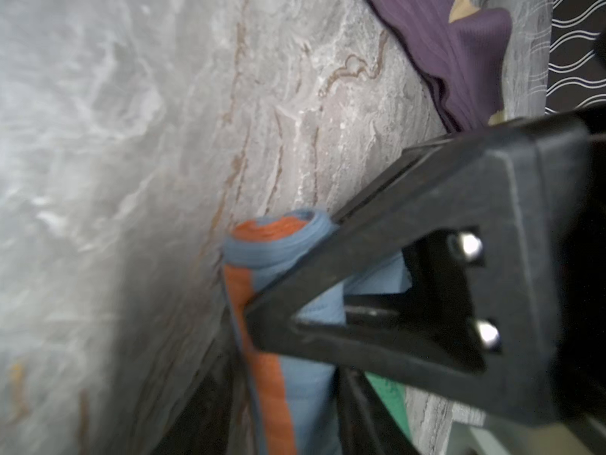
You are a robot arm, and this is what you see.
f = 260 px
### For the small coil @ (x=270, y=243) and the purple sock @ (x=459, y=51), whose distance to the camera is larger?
purple sock

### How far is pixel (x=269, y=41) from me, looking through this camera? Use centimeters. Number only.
10.0

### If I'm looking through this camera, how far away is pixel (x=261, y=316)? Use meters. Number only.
0.079

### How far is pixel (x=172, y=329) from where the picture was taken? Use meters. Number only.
0.082

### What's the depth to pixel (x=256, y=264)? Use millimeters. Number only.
79

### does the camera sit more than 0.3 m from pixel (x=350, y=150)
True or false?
false

